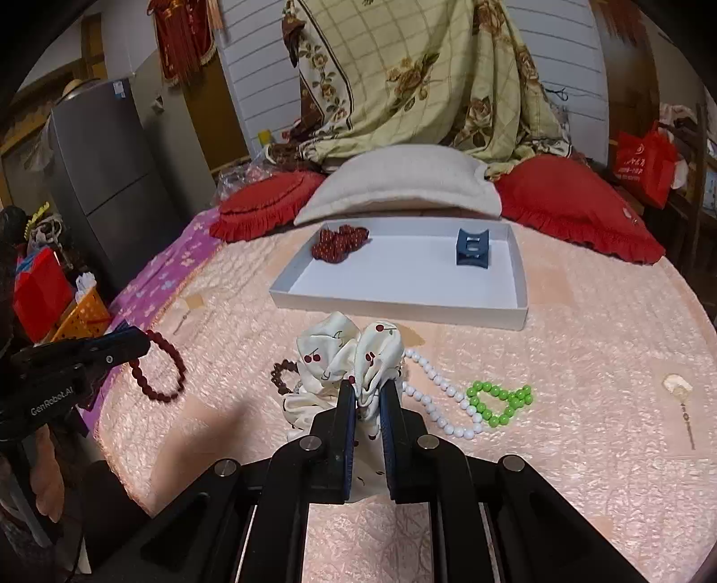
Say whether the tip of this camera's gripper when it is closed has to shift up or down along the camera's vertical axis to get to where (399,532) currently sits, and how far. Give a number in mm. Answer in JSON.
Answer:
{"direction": "down", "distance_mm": 128}

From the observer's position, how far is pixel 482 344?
0.28 m

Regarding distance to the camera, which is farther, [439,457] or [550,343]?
[550,343]

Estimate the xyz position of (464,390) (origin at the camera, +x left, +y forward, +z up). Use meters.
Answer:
(-0.099, 0.244, -0.068)

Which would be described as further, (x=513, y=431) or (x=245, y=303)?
(x=245, y=303)

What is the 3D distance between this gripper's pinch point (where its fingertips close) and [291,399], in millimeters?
37

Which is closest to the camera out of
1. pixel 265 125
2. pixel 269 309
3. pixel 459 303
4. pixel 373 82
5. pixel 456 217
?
pixel 459 303

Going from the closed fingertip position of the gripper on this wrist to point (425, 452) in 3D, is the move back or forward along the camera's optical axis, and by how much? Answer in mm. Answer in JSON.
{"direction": "back", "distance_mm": 56}

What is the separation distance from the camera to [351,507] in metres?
0.19

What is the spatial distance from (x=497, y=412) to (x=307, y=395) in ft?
0.59

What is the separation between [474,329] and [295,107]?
1300 mm

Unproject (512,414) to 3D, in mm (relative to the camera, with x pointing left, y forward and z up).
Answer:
(-135, 209, -85)

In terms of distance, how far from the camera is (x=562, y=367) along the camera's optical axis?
23.0cm

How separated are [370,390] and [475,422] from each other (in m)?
0.15

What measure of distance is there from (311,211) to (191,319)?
1.084 feet

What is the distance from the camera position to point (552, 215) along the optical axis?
1.299ft

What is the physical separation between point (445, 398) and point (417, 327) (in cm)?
9.5

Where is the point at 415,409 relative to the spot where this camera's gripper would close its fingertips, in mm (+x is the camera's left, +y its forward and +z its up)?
(-49, 113, -47)

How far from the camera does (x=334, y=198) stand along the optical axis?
53.6 centimetres

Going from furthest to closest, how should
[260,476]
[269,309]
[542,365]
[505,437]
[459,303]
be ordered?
[269,309]
[459,303]
[542,365]
[505,437]
[260,476]

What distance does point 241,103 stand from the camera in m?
1.00

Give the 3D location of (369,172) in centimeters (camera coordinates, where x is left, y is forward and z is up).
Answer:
(-1.8, 50.8, 29.6)

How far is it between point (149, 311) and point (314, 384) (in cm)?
59.7

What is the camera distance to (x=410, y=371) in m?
0.27

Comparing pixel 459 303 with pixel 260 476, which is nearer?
pixel 260 476

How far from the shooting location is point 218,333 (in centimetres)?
37.9

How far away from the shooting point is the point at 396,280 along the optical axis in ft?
1.25
